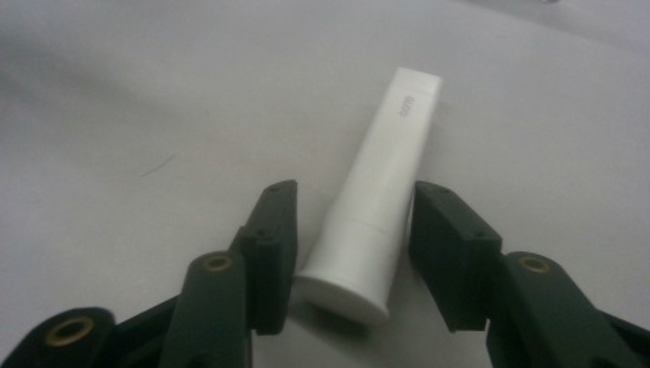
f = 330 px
Of pixel (364,46) and pixel (592,238), which lies nearer to the camera? pixel (592,238)
Which is nearest the camera out of pixel (269,39) and pixel (468,157)? pixel (468,157)
Compute the depth of pixel (212,94) in camera coordinates. approx. 145 millimetres
checking depth order, pixel (572,261) or pixel (590,126) nearer the camera? pixel (572,261)
Please determine how far apart pixel (592,238) and pixel (212,94) are. approx. 155 millimetres
How far do you reckon pixel (364,46) is from pixel (468,157)? approx. 76 millimetres
